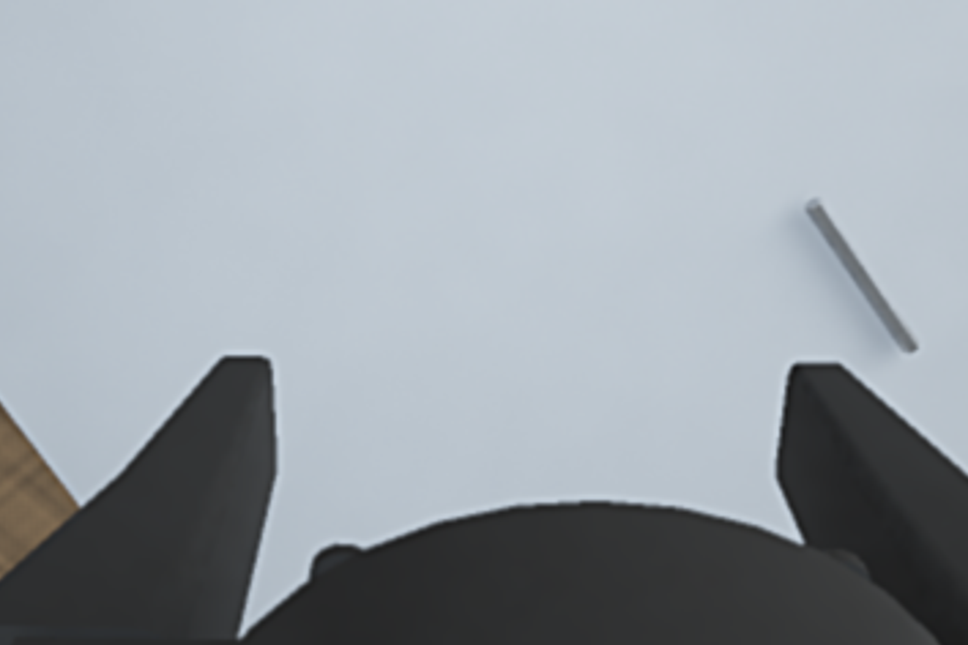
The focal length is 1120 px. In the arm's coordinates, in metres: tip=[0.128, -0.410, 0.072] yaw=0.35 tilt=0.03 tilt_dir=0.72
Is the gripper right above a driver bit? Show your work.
Driver bit: pixel (862, 274)
Where the gripper would land: (493, 224)
Offset right in the image ≈ 0.064 m
Offset up in the image ≈ -0.008 m
Image right, in the arm's axes = (cos(yaw), sin(yaw)) = (cos(0.35), sin(0.35)) = (0.939, 0.343)
Image up, in the arm's axes = (-sin(yaw), cos(yaw)) = (-0.343, 0.939)
Move = offset right · image right + offset up · image up = 0.064 · (0.939, 0.343) + (-0.008) · (-0.343, 0.939) = (0.063, 0.014) m
Goal = tip + move = (0.128, -0.410) + (0.063, 0.014) = (0.191, -0.396) m
Distance to move = √(0.063² + 0.014²) = 0.065 m
Lined up (within 0.02 m)? 0.065 ≥ 0.02, so no
